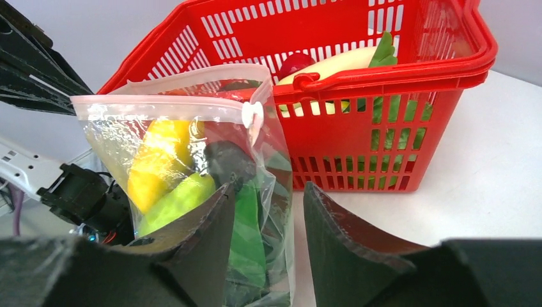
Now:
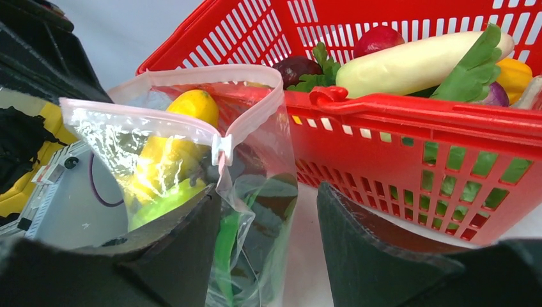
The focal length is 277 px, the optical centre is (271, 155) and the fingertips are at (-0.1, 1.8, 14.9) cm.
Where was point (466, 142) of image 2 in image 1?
[404, 89]
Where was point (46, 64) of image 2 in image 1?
[54, 65]
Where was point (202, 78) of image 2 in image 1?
[191, 82]
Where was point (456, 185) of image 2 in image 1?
[395, 136]
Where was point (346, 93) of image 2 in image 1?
[318, 76]
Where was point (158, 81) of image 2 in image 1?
[142, 91]
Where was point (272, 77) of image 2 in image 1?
[260, 71]
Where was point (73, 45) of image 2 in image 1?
[58, 58]
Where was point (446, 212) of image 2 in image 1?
[388, 167]
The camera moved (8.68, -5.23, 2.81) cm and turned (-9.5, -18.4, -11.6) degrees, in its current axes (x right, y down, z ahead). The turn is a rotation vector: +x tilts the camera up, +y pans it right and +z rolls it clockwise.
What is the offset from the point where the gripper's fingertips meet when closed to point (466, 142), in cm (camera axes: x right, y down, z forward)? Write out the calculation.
Match in image 1: (404, 89)
Lens distortion: small
With the camera's turn undone = (404, 89) rotated by (9.5, 18.4, 11.6) degrees = (573, 62)
Parallax in x = 573 − 466 = 107 px
Pixels from centre = 573 − 271 = 302 px
Depth = (focal length × move right − pixels from centre × move ahead) ÷ parallax = (277 × 8.68 − 302 × 2.81) ÷ 107 = (2404.36 − 848.62) ÷ 107 = 1555.74 ÷ 107 = 14.5 cm
Right of the camera ≈ 10.4 cm
Down from the camera ≈ -0.7 cm
Offset = (right, down, depth) − fingertips = (10.4, -0.7, 14.5) − (-0.1, 1.8, 14.9) = (10.5, -2.5, -0.4) cm
Between the fingers? no
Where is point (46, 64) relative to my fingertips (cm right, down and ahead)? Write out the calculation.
Match in image 1: (54, 65)
Lens distortion: small
With the camera's turn undone = (54, 65) rotated by (9.5, 18.4, 11.6) degrees = (185, 0)
Parallax in x = 185 − 46 = 139 px
Pixels from centre = 185 − 271 = -86 px
Depth = (focal length × move right − pixels from centre × move ahead) ÷ parallax = (277 × 8.68 − (-86) × 2.81) ÷ 139 = (2404.36 − (-241.66)) ÷ 139 = 2646.02 ÷ 139 = 19.0 cm
Right of the camera ≈ -15.7 cm
Down from the camera ≈ -6.4 cm
Offset = (right, down, depth) − fingertips = (-15.7, -6.4, 19.0) − (-0.1, 1.8, 14.9) = (-15.6, -8.2, 4.1) cm
Between the fingers? no
